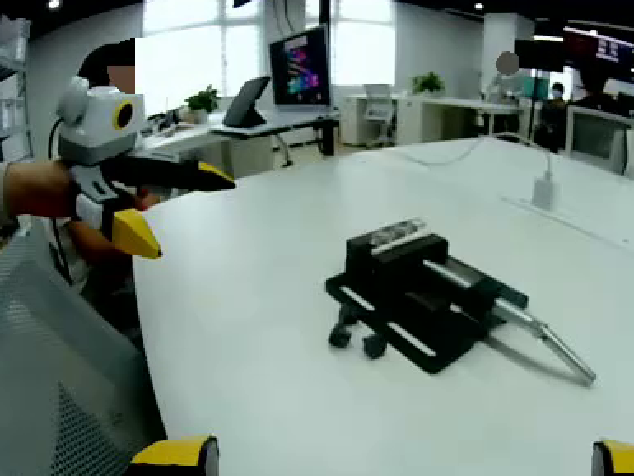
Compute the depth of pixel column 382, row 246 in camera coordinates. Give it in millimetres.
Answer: 309 mm
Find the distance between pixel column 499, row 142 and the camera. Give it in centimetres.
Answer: 109.0 cm
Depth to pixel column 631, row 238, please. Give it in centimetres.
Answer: 38.9 cm
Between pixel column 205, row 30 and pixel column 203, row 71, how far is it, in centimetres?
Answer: 56.0 cm
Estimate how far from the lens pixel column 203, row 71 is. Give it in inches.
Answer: 155.1 in
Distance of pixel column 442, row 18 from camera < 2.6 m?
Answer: no
